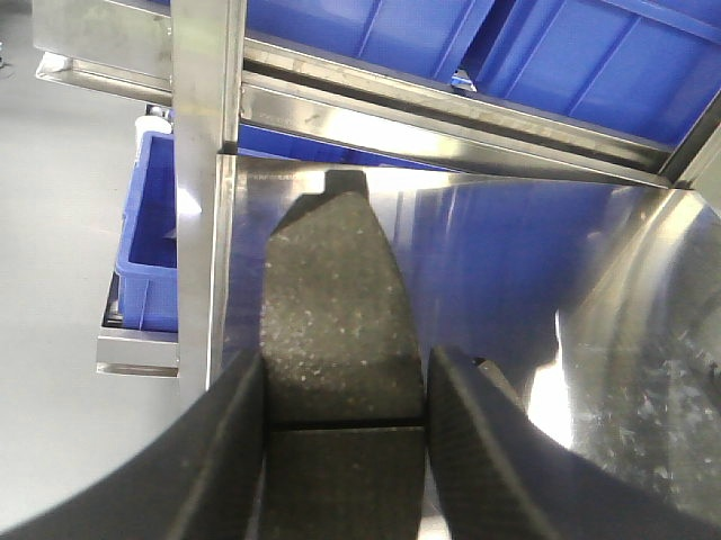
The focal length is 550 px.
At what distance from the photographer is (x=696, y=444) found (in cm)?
43.3

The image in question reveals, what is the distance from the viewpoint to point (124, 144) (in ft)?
6.006

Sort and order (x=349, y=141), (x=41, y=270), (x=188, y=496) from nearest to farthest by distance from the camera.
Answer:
1. (x=188, y=496)
2. (x=349, y=141)
3. (x=41, y=270)

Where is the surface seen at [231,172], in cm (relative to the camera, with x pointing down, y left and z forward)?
(-7.3, 11.8, 56.0)

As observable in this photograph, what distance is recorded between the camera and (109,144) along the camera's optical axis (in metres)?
1.814

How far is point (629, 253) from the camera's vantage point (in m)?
0.597

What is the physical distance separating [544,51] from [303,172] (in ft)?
1.093

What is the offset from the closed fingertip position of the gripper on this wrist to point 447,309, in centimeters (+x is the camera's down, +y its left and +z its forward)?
(2.6, -8.5, 36.0)

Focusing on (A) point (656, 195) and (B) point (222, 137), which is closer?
(B) point (222, 137)

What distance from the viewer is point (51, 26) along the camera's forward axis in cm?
52.0

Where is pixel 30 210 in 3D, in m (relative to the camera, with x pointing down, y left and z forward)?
(-0.095, 0.873, 1.534)

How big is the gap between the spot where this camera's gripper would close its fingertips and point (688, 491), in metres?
0.400

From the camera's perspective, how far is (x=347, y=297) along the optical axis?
0.112 metres

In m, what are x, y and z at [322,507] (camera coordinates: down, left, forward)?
(0.051, 0.005, 0.108)

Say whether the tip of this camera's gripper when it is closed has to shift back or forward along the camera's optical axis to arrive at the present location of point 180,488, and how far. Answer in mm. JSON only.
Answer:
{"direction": "back", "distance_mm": 52}

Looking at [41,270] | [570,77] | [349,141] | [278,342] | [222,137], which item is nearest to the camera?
[278,342]

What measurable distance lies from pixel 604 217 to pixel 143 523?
2.161 ft

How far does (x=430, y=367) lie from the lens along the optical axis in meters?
0.111

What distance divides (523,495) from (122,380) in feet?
4.276

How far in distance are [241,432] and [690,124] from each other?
792mm

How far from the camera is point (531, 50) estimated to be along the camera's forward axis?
0.665 m

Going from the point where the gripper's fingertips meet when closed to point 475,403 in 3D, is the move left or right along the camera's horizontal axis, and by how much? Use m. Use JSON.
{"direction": "right", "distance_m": 0.021}

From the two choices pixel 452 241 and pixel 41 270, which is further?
pixel 41 270

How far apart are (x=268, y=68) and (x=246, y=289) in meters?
0.257

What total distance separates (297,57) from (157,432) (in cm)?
90.4

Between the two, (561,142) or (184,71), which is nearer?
(184,71)

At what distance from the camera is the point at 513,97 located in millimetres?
709
